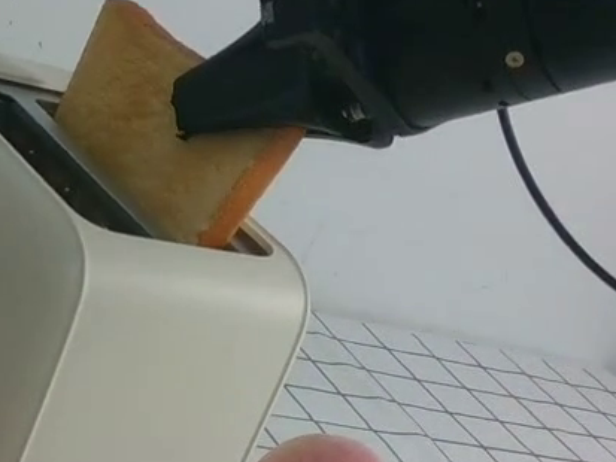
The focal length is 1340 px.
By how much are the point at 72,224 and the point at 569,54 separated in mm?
170

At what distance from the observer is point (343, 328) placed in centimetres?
99.0

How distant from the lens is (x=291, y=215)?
92.5 centimetres

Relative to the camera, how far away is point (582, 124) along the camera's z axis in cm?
100.2

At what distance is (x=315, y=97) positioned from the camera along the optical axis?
1.553ft

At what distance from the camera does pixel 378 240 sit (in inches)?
38.38

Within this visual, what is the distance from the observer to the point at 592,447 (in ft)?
3.318

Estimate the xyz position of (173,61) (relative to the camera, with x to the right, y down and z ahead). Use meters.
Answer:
(-0.051, -0.065, 0.519)

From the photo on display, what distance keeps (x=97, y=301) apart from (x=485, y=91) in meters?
0.152

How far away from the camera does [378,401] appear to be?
891 mm

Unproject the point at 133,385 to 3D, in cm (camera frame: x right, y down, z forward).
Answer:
(-5.8, 5.2, 45.1)

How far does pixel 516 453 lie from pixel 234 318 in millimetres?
503

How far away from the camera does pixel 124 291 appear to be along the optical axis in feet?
1.418

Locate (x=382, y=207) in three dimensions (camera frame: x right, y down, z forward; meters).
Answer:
(0.050, -0.015, 0.959)

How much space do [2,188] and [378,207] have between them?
52.5 cm

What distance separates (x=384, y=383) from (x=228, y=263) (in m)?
0.472

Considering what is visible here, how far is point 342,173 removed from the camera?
0.926m
